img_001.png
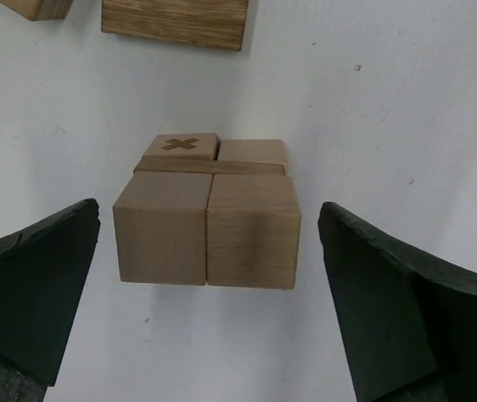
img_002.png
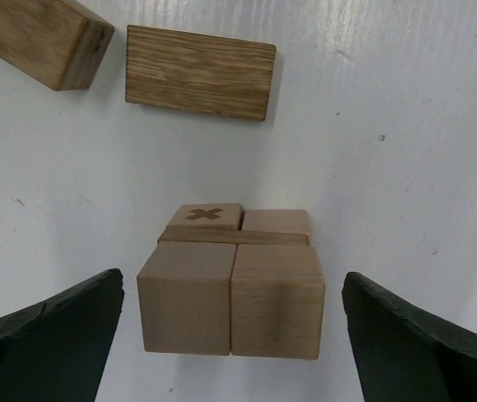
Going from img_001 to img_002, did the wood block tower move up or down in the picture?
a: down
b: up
a
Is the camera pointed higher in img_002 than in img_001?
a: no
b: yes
b
